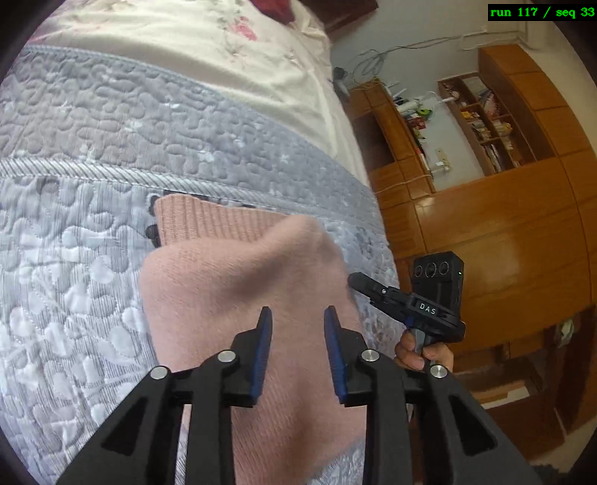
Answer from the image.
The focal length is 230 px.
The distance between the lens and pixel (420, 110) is 182 centimeters.
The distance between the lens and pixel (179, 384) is 6 centimeters.
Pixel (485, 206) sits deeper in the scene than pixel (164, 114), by 94 centimeters.
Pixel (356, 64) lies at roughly 142 centimeters from the camera.
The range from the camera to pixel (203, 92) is 24 centimeters.
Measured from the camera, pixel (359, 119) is 173 centimeters away.
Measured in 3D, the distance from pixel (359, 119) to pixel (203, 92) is 189 centimeters.
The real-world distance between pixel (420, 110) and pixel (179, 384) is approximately 270 centimeters.
